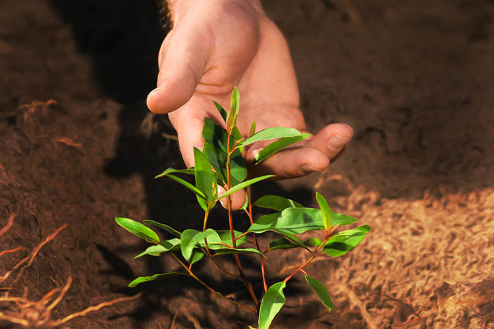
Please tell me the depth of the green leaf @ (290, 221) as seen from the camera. I'd say 38.2 cm.
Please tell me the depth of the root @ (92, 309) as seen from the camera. I'd say 42.9 cm.
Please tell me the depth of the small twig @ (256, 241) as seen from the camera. I'd say 40.6 cm.
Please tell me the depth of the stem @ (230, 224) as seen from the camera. I'd say 37.8 cm.
